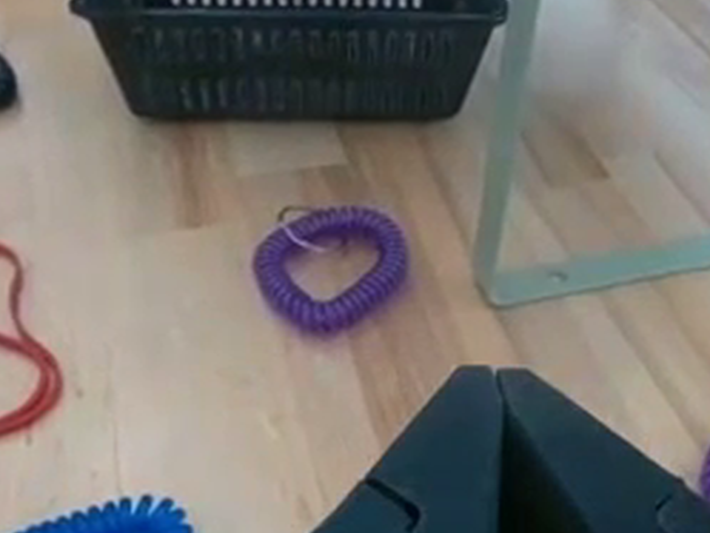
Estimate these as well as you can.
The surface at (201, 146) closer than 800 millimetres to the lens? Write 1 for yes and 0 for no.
1
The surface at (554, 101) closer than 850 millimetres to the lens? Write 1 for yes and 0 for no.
1
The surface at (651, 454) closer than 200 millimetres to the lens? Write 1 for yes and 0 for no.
0
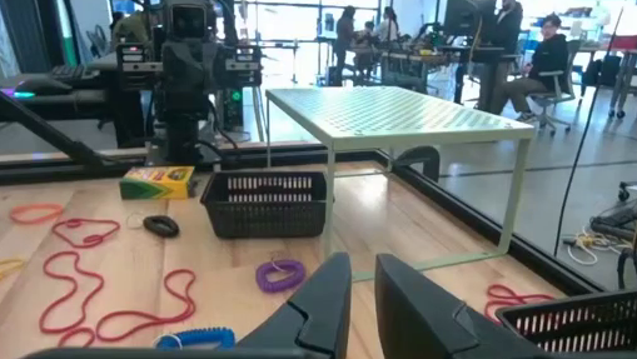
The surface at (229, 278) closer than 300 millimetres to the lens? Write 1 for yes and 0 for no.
0
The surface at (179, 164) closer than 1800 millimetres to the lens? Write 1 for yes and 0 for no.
1
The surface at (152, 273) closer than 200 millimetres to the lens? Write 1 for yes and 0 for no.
0
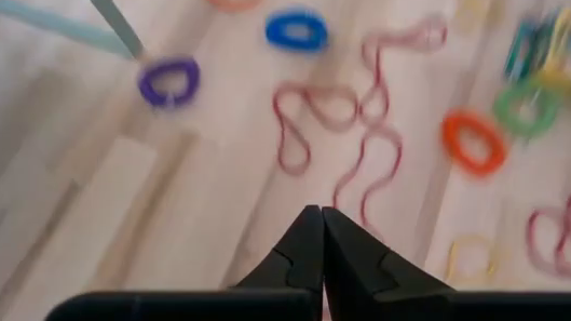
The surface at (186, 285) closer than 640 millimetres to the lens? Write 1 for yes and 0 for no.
1
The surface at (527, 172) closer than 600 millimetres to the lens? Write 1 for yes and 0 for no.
1
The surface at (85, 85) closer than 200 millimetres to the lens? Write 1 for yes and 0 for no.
0
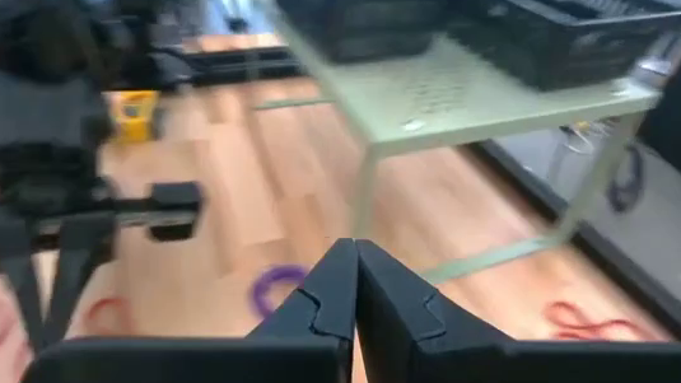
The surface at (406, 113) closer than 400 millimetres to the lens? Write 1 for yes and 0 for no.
1
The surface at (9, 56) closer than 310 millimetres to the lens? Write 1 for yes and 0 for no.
1
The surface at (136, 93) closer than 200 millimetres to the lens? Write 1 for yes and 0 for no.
0
